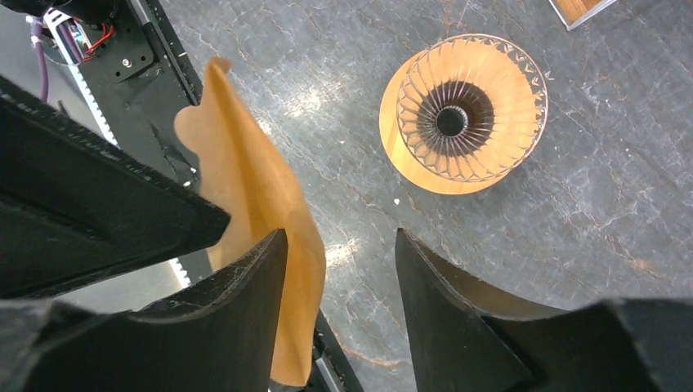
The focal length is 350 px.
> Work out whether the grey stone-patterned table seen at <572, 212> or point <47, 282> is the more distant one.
The grey stone-patterned table seen at <572, 212>
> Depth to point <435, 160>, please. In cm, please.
28.2cm
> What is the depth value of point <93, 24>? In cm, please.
43.0cm
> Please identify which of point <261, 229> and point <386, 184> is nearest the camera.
Point <261, 229>
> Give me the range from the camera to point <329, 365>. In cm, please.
46.0cm
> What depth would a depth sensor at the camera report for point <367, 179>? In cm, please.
43.4cm
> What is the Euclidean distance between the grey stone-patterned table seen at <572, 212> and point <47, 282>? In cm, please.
47.0cm
